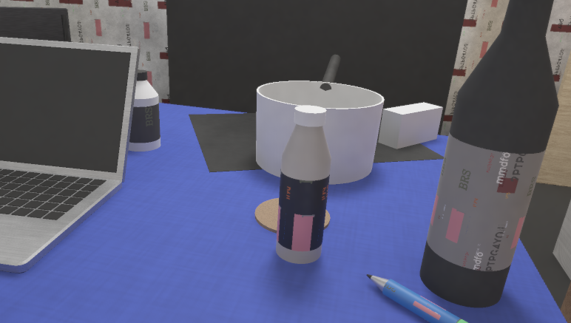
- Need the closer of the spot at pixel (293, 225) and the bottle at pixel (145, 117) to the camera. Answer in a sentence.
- The spot at pixel (293, 225) is in front.
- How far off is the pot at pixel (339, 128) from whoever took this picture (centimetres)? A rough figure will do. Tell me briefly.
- 60 cm.
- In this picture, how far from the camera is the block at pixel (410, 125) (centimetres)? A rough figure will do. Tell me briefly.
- About 81 cm from the camera.
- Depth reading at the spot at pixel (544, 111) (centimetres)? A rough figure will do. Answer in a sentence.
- That's 33 cm.
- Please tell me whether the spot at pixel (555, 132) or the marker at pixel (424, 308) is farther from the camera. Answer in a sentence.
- It's the spot at pixel (555, 132).
